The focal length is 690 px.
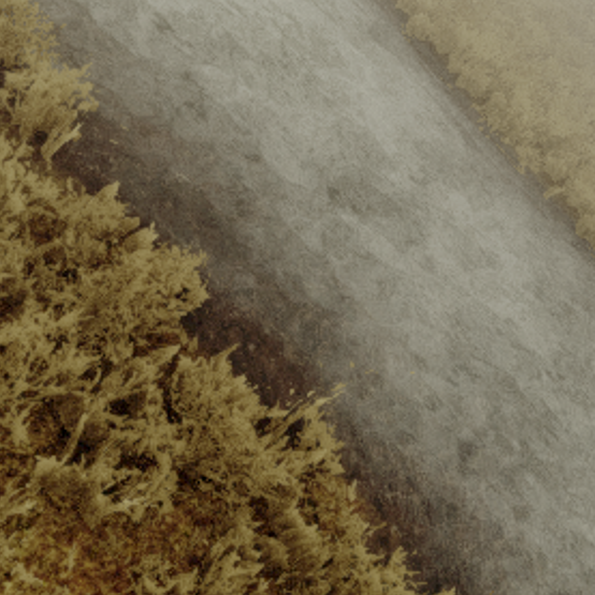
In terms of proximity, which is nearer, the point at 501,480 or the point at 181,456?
the point at 181,456

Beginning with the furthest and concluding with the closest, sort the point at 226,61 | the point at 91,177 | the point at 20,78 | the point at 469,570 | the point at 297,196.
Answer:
the point at 226,61 → the point at 297,196 → the point at 469,570 → the point at 91,177 → the point at 20,78

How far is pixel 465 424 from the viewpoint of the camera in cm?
571

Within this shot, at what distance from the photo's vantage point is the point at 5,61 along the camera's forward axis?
180 inches

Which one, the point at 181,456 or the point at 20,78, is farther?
the point at 20,78

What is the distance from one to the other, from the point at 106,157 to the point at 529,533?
416 centimetres

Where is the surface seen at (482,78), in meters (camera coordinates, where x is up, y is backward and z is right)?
(3.16, -9.32, 2.67)

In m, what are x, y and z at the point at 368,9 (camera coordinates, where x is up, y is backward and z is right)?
(4.08, -9.10, 1.01)

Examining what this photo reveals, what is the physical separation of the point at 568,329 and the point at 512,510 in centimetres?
277

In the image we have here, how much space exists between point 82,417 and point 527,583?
11.3ft

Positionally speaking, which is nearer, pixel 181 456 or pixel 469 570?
pixel 181 456

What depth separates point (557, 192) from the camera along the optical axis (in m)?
8.95

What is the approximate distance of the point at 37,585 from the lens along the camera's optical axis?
3300 millimetres

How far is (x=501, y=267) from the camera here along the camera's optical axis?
24.5 feet

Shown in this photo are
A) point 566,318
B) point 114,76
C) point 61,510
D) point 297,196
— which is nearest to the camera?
point 61,510

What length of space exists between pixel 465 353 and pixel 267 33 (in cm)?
394

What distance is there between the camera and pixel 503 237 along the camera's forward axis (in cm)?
787

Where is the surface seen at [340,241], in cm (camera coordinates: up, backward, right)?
(52, -598, 39)

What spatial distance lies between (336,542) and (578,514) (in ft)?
8.85

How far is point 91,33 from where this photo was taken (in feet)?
17.7

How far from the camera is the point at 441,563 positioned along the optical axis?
478cm

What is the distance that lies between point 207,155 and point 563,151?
6544mm

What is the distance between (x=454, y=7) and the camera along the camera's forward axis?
1075cm
